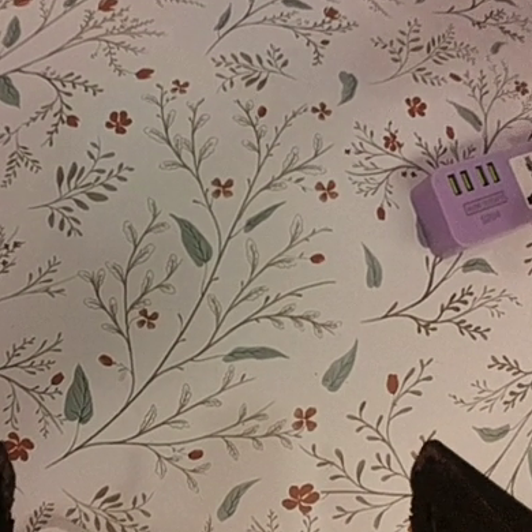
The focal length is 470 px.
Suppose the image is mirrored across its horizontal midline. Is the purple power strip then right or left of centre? right
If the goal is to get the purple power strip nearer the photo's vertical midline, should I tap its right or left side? right
